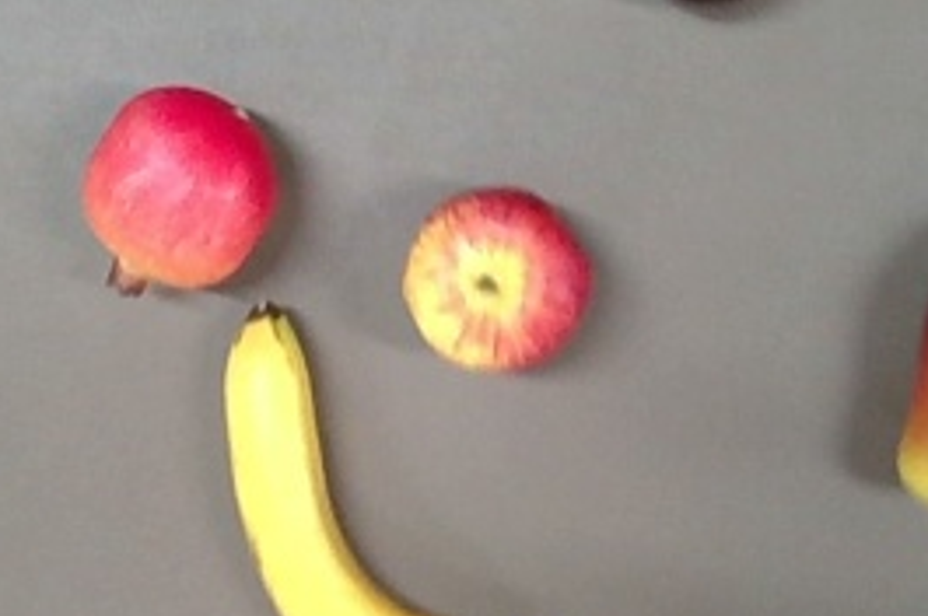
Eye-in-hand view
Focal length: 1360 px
### Is the plain red round fruit at x=180, y=194's width bigger than 10 cm?
no

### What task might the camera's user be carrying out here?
Possibly picking up or sorting fruit

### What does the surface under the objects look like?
A plain, smooth grey surface

### Tell me how wide the thing at x=499, y=281 is. A rough figure will do. Tell me briefly.
Something like 7 cm.

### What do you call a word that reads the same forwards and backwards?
It is called a palindrome.

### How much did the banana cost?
I can't tell the banana's price from a photo.

